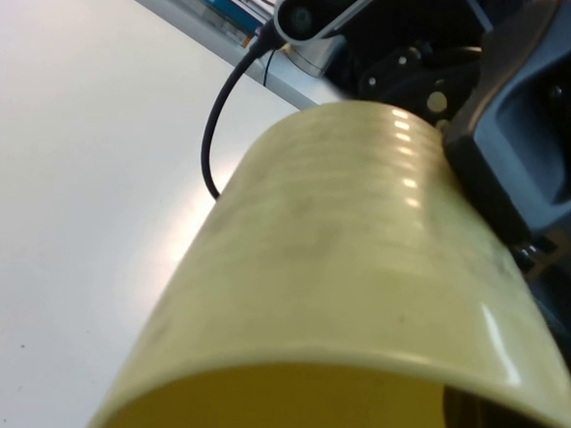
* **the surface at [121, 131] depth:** 60.6 centimetres
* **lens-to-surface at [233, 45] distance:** 94.0 centimetres
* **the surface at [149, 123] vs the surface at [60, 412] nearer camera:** the surface at [60, 412]
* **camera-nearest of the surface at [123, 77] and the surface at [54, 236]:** the surface at [54, 236]
